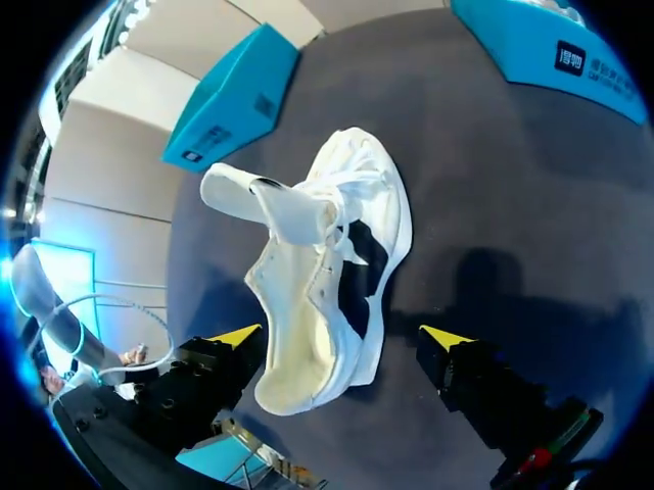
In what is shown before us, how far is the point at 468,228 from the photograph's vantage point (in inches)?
7.28

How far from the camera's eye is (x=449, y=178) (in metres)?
0.198

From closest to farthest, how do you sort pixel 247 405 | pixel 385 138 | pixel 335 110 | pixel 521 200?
pixel 521 200 → pixel 385 138 → pixel 335 110 → pixel 247 405

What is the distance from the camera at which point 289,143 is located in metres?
0.325

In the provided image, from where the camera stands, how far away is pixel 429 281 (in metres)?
0.199

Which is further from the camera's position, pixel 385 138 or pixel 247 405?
pixel 247 405

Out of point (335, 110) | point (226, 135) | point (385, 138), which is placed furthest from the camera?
point (226, 135)

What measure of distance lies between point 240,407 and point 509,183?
584mm

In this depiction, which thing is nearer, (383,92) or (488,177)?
(488,177)

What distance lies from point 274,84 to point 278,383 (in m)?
0.498

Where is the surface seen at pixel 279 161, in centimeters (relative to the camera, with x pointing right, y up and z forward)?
(-10.4, 15.1, 33.0)

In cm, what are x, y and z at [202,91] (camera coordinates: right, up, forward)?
(-46.8, 54.2, 46.0)

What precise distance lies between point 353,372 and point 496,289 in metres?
0.154

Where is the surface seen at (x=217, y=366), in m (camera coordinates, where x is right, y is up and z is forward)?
(-0.046, -0.043, 0.061)

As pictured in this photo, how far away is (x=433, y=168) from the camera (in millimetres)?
207

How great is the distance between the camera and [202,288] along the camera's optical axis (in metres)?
0.427

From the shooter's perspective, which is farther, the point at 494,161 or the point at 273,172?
the point at 273,172

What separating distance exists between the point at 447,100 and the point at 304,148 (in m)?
0.222

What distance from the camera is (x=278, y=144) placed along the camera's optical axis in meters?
0.340

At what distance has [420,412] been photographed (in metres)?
0.179

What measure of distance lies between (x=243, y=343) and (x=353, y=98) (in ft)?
1.121

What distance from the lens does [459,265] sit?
0.612ft

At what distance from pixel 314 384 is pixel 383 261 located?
12.2cm
